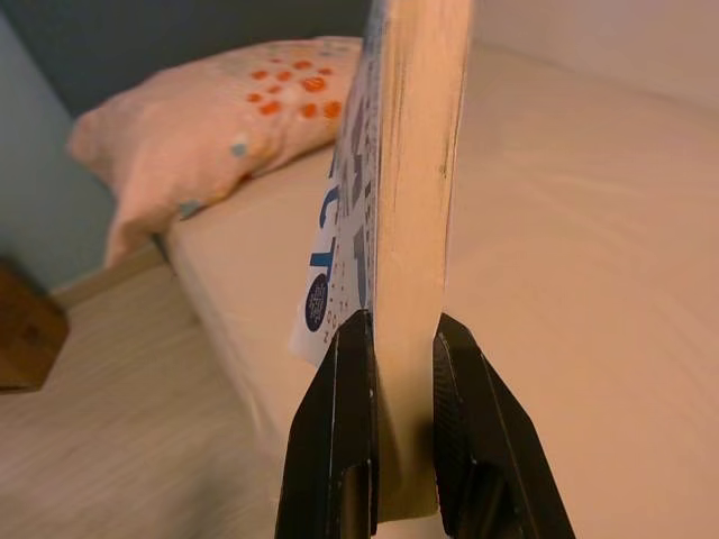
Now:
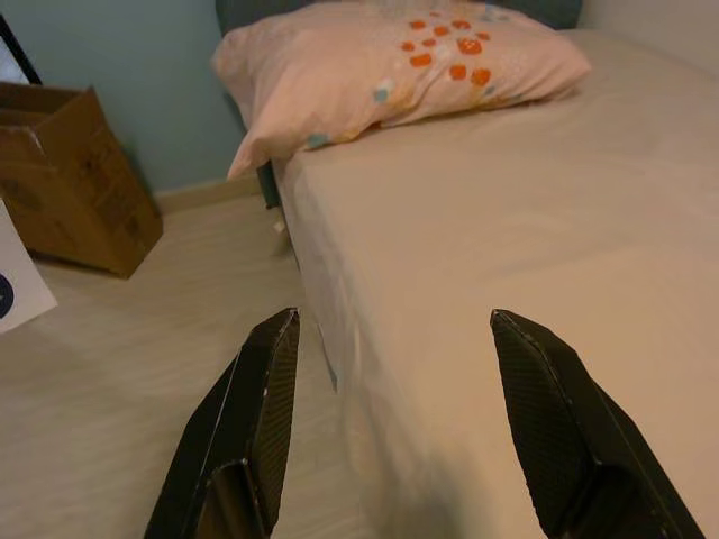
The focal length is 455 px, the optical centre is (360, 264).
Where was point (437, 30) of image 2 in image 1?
[280, 76]
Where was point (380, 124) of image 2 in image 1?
[250, 175]
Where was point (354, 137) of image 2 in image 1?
[226, 195]
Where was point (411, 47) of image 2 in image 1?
[258, 98]
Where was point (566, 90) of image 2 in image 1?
hidden
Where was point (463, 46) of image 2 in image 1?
[308, 85]
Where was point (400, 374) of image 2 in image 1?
hidden
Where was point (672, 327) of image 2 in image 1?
[533, 312]
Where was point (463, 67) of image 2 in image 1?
[313, 105]
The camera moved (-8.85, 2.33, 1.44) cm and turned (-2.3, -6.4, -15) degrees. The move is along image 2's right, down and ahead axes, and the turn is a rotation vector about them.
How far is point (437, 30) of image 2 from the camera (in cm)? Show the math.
In image 1: (280, 76)
Lens distortion: small
Without the rotation = (280, 76) rotated by (2.3, 6.4, 15) degrees = (384, 48)
Disparity in x = 384 - 437 = -53 px
Pixels from centre = 384 - 360 = 24 px
Depth = (focal length × move right - pixels from centre × move ahead) / disparity = (455 × (-8.85) - 24 × 1.44) / (-53) = (-4026.75 - 34.56) / (-53) = -4061.31 / (-53) = 76.6 cm
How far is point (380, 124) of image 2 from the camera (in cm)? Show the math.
In image 1: (250, 175)
Lens distortion: small
Without the rotation = (250, 175) rotated by (2.3, 6.4, 15) degrees = (330, 139)
Disparity in x = 330 - 380 = -50 px
Pixels from centre = 330 - 360 = -30 px
Depth = (focal length × move right - pixels from centre × move ahead) / disparity = (455 × (-8.85) - (-30) × 1.44) / (-50) = (-4026.75 - (-43.2)) / (-50) = -3983.55 / (-50) = 79.7 cm
